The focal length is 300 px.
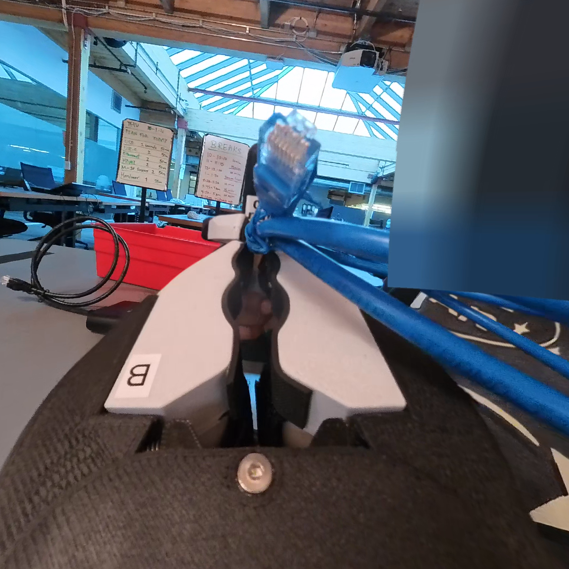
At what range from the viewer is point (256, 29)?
11.950ft

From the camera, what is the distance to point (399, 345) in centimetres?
8.1

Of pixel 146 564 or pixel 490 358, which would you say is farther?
pixel 490 358

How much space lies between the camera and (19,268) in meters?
0.51

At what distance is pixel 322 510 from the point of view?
0.157 feet

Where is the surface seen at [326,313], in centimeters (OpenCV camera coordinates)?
(1.2, 0.8, 9.0)

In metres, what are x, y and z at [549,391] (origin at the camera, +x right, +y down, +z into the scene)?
(0.046, 0.019, 0.059)

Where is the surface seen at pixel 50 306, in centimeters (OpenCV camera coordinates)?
(-32.4, 2.9, 38.4)

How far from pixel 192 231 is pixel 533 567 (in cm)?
67.9

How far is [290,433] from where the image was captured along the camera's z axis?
0.692 ft

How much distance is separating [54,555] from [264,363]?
0.983 feet

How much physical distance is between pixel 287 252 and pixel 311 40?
483.7cm

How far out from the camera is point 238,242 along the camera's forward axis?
0.396 ft

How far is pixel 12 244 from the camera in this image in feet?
2.23

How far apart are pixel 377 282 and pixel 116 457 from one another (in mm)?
570

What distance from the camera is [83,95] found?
379.5 centimetres

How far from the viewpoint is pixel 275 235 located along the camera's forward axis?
95 mm

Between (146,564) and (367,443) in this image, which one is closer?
(146,564)

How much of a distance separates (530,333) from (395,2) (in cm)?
460.7

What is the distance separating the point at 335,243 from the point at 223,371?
41mm
